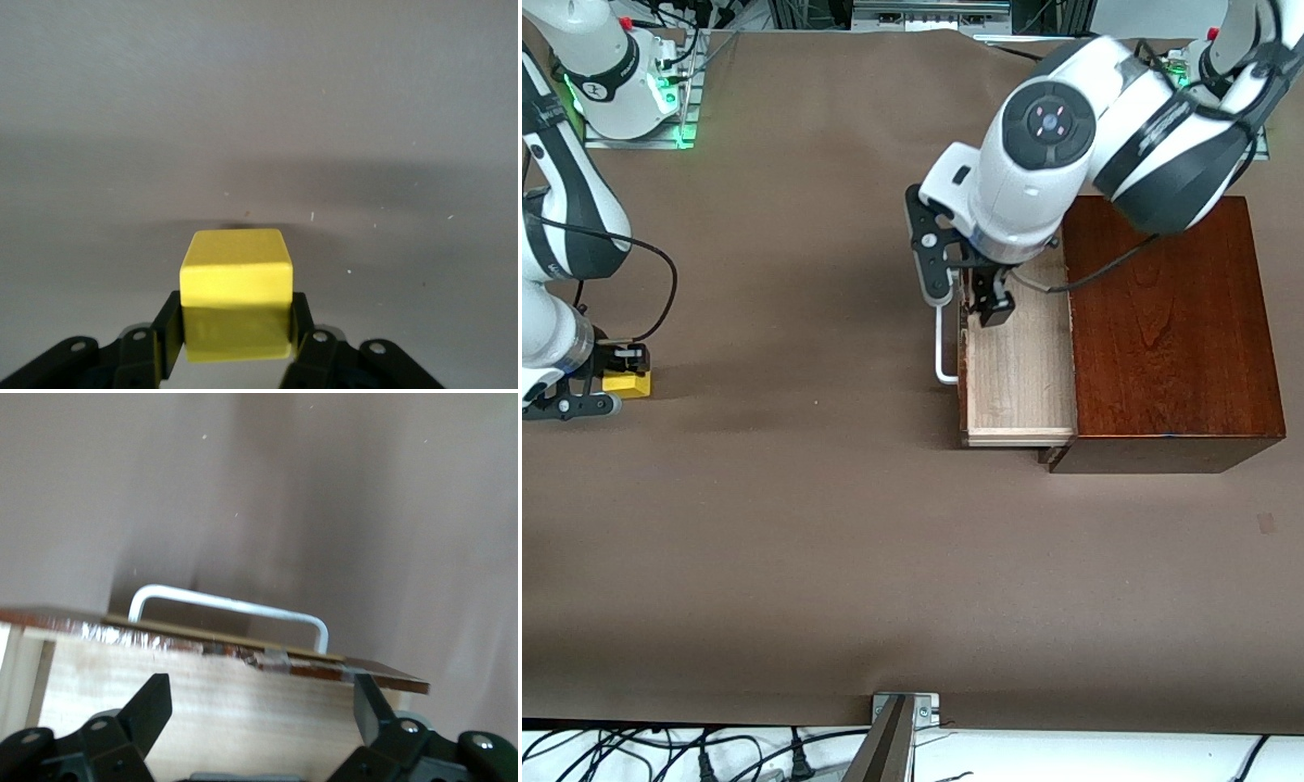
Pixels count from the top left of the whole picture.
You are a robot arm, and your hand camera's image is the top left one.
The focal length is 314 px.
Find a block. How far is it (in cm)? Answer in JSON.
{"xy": [235, 300], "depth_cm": 13.9}
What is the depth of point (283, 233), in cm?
21.2
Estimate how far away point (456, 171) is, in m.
0.200
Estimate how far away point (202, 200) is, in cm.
20.7
